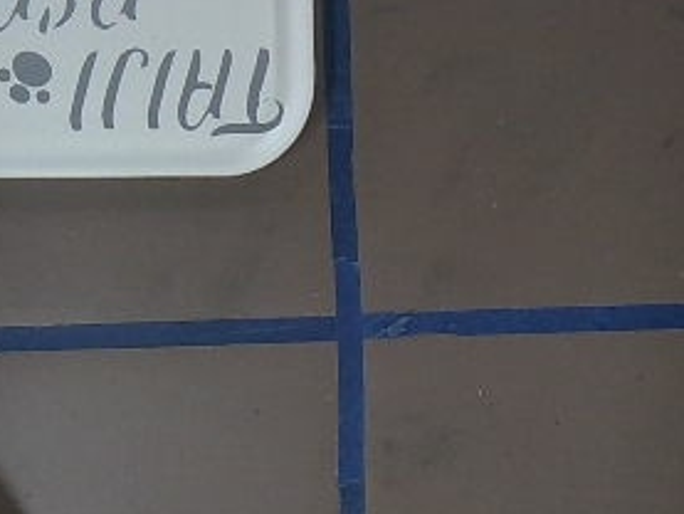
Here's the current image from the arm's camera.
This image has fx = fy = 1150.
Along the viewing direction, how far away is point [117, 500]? 450 millimetres
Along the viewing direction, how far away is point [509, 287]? 448 millimetres
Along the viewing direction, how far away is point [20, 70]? 444 millimetres
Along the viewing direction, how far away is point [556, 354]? 449 millimetres
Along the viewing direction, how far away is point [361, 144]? 447 millimetres
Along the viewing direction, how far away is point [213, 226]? 448 millimetres
